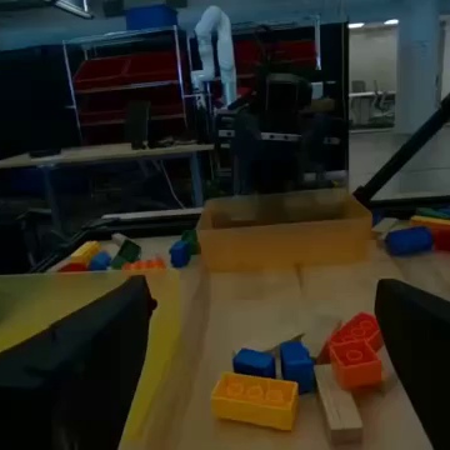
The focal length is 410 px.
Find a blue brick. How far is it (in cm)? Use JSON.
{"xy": [254, 363], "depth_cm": 34.3}
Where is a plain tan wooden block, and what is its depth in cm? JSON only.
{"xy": [340, 411], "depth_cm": 30.3}
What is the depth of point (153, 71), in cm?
376.0
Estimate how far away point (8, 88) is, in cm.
366.7
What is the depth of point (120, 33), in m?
3.69
